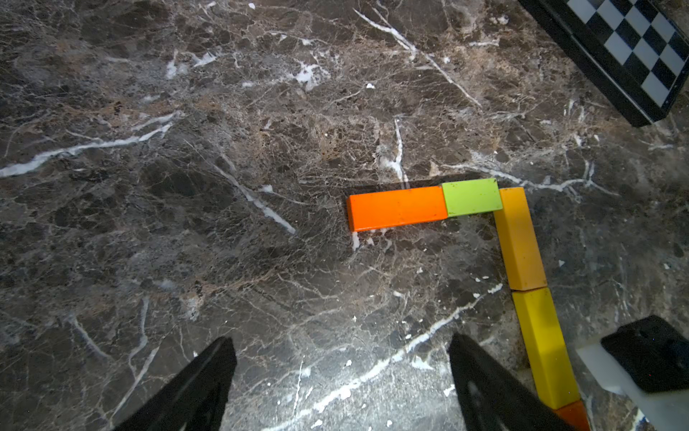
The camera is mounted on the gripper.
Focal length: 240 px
What gripper opening do I need for the shorter green block? Tell me briefly. -> My estimate is 0.030 m.
Say the depth of the shorter green block. Tell me briefly. -> Maybe 0.226 m.
Jaw opening for the yellow bar @ (544, 340)? Tell me briefly. -> 0.034 m, roughly.
How wide does the hand have to open to take the orange bar @ (393, 208)? Tell me briefly. -> Best guess: 0.029 m.
What's the distance to the yellow bar @ (544, 340) from the camera position? Tell me briefly. -> 0.214 m from the camera.
What depth would a depth sensor at the camera report for the orange bar @ (393, 208)? Tell me briefly. -> I'd say 0.209 m.
